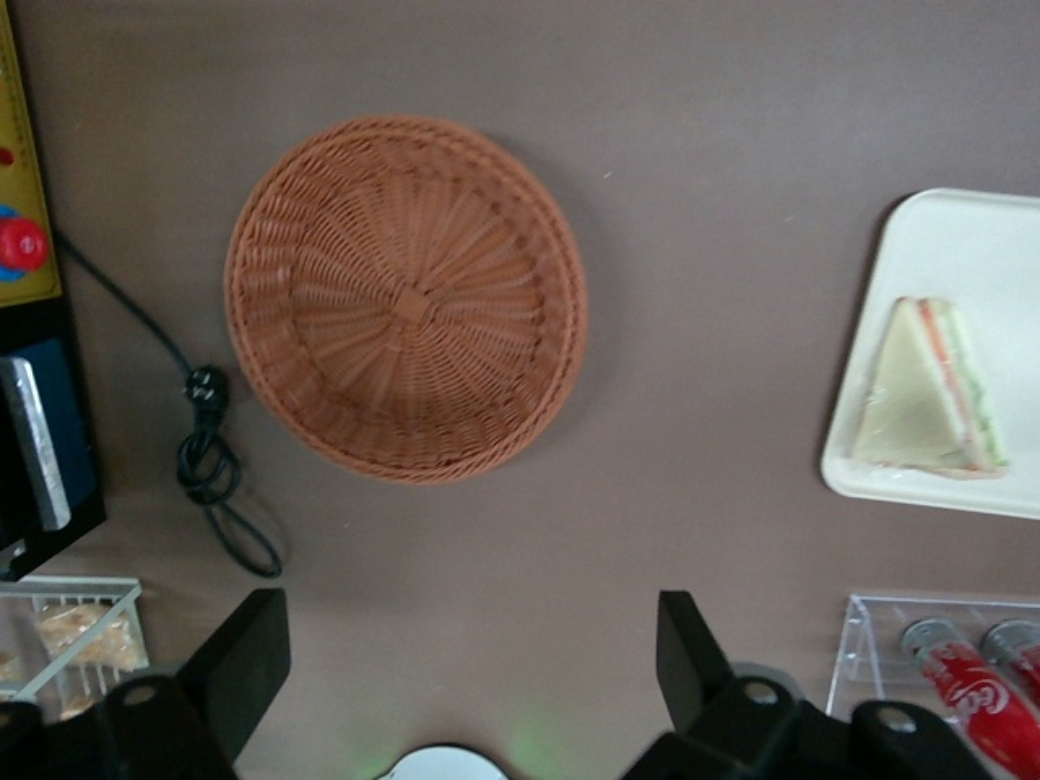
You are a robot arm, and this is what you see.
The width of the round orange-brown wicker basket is 28.9 cm.
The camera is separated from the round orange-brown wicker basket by 53.2 cm.
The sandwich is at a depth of 48.3 cm.
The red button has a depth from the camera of 49.4 cm.
